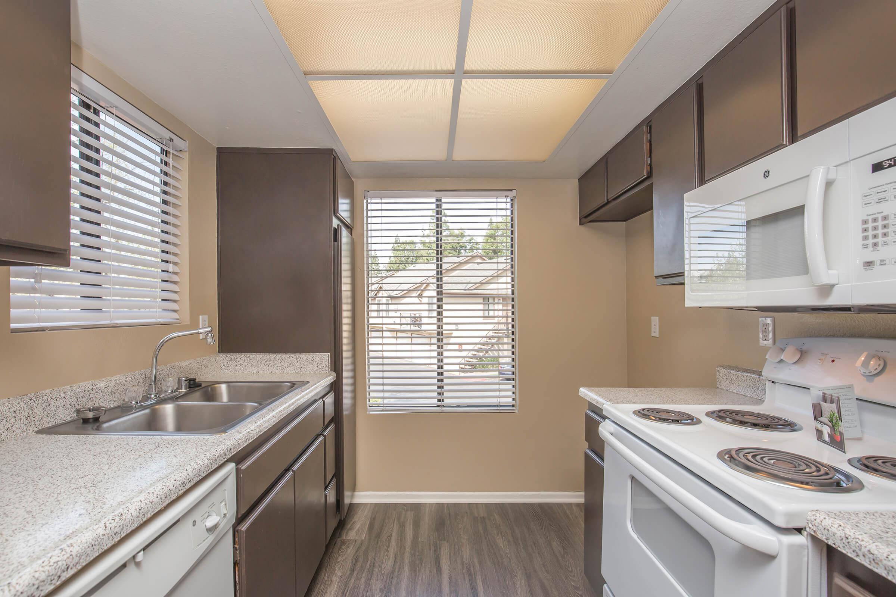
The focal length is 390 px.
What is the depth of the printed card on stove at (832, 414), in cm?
103.4
